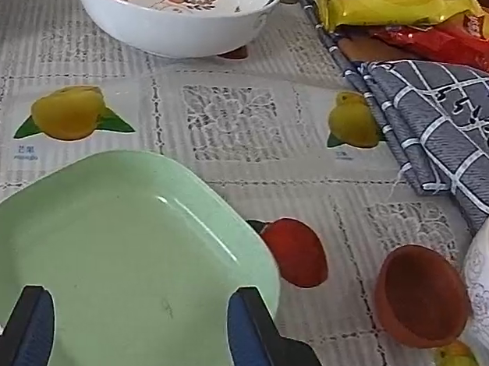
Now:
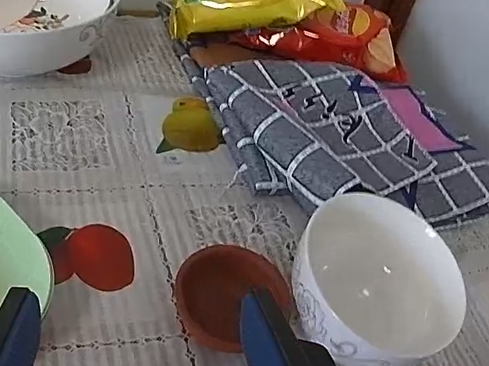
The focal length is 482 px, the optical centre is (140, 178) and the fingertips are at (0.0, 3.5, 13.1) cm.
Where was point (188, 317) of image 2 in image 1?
[390, 315]
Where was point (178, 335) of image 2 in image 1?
[369, 330]
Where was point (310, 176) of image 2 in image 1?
[477, 182]
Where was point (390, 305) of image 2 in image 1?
out of view
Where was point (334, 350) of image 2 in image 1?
out of view
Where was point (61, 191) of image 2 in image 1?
[248, 183]
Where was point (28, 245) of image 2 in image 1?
[250, 244]
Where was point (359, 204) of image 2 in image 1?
out of view
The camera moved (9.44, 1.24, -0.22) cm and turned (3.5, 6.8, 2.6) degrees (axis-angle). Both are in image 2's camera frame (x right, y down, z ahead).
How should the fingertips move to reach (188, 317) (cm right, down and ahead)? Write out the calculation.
Match in image 1: (390, 315)
Lens distortion: too large to triangulate
Depth ≈ 25.6 cm
Right of the camera ≈ 2.6 cm
Down from the camera ≈ 7.7 cm
From the fingertips = (right, down, depth) - fingertips = (2.6, 7.7, 25.6) - (0.0, 3.5, 13.1) = (2.6, 4.2, 12.5) cm
Between the fingers? no
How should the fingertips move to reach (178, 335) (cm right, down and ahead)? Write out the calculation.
Match in image 1: (369, 330)
Lens distortion: too large to triangulate
Depth ≈ 27.9 cm
Right of the camera ≈ 2.3 cm
Down from the camera ≈ 9.5 cm
From the fingertips = (right, down, depth) - fingertips = (2.3, 9.5, 27.9) - (0.0, 3.5, 13.1) = (2.3, 6.0, 14.8) cm
Between the fingers? no
